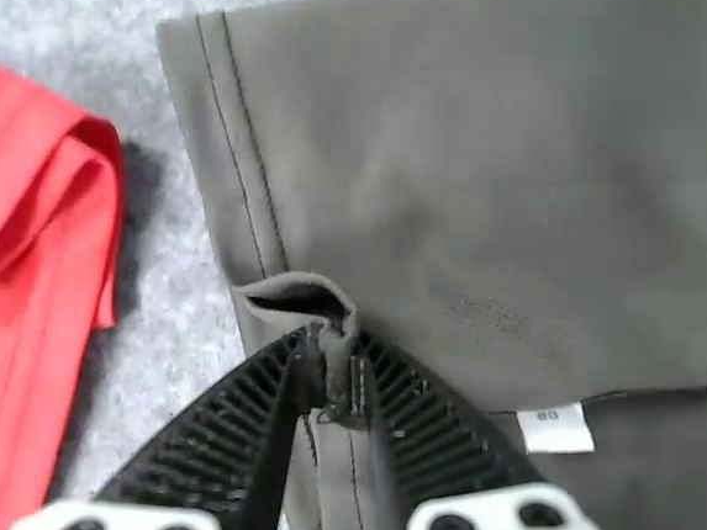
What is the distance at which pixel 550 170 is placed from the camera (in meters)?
0.144

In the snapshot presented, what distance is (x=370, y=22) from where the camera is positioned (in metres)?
0.146

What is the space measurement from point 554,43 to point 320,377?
3.98 inches

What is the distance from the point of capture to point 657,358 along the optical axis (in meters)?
0.144

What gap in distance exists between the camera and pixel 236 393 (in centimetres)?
10.4

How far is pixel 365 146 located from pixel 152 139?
64 millimetres

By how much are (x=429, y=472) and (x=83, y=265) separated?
4.44 inches

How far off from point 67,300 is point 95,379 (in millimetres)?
27

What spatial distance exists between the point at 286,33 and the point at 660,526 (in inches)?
6.53

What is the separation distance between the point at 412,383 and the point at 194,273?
0.269ft

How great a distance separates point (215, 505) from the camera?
3.18 inches

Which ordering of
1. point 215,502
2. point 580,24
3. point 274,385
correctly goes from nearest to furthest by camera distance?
point 215,502
point 274,385
point 580,24

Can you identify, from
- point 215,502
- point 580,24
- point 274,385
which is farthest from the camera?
point 580,24

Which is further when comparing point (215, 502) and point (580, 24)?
point (580, 24)

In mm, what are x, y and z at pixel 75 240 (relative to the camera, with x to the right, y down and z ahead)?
(-75, -7, 152)

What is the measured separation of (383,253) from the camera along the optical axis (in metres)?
0.147

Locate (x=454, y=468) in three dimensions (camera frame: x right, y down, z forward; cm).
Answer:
(1.6, 3.1, 8.8)

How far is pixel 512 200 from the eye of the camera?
145 mm

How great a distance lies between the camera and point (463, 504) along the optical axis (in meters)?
0.076

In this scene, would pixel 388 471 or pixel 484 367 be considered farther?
pixel 484 367

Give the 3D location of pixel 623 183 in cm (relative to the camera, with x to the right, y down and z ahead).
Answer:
(6.9, -2.1, 14.3)

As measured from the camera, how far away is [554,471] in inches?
6.04

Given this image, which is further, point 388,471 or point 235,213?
point 235,213
